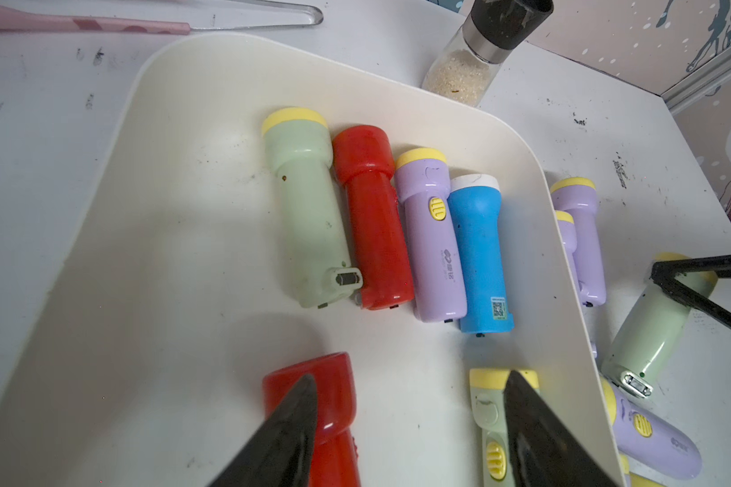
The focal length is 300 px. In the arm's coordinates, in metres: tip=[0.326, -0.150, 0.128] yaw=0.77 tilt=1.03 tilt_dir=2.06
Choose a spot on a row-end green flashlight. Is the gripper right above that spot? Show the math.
Row-end green flashlight: pixel (307, 211)
Going straight down, the gripper lands at: (349, 386)
Error right in the image ≈ -0.034 m
Error up in the image ≈ 0.090 m
Image right, in the arm's axes = (cos(yaw), sin(yaw)) = (cos(0.77), sin(0.77)) = (0.718, 0.696)
Image up, in the arm's axes = (-sin(yaw), cos(yaw)) = (-0.696, 0.718)
Move = error right × image right + error up × image up = -0.034 × (0.718, 0.696) + 0.090 × (-0.696, 0.718) = (-0.087, 0.041) m
New position = tip + move = (0.326, -0.150) + (-0.087, 0.041) = (0.239, -0.109) m
Distance to move = √((-0.087)² + 0.041²) = 0.096 m
Lined up (within 0.02 m)? 0.096 ≥ 0.02, so no
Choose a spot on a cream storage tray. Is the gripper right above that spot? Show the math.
Cream storage tray: pixel (191, 229)
Going straight down, the gripper lands at: (349, 386)
Error right in the image ≈ -0.097 m
Error up in the image ≈ 0.081 m
Image right, in the arm's axes = (cos(yaw), sin(yaw)) = (cos(0.77), sin(0.77)) = (0.718, 0.696)
Image up, in the arm's axes = (-sin(yaw), cos(yaw)) = (-0.696, 0.718)
Move = error right × image right + error up × image up = -0.097 × (0.718, 0.696) + 0.081 × (-0.696, 0.718) = (-0.126, -0.009) m
New position = tip + move = (0.326, -0.150) + (-0.126, -0.009) = (0.200, -0.159) m
Distance to move = √((-0.126)² + (-0.009)²) = 0.126 m
Lined up (within 0.02 m)? 0.126 ≥ 0.02, so no
